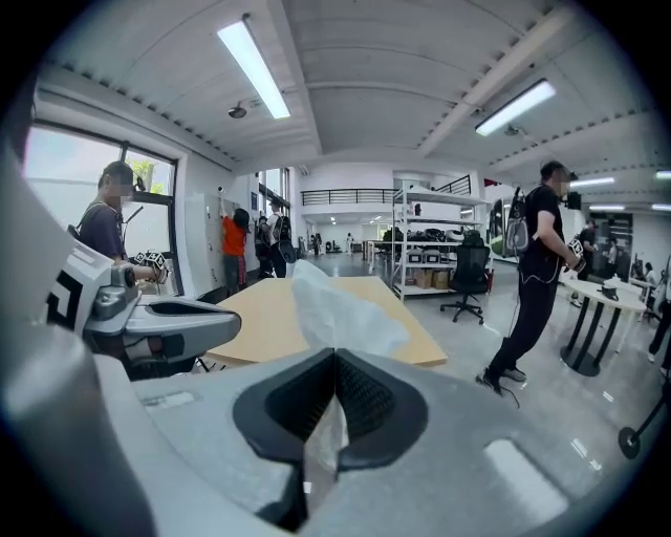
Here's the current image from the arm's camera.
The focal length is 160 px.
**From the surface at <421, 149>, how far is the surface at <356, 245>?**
Approx. 12.8ft

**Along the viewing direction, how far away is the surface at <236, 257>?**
Approx. 7.0ft

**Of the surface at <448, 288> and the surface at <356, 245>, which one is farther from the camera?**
The surface at <356, 245>

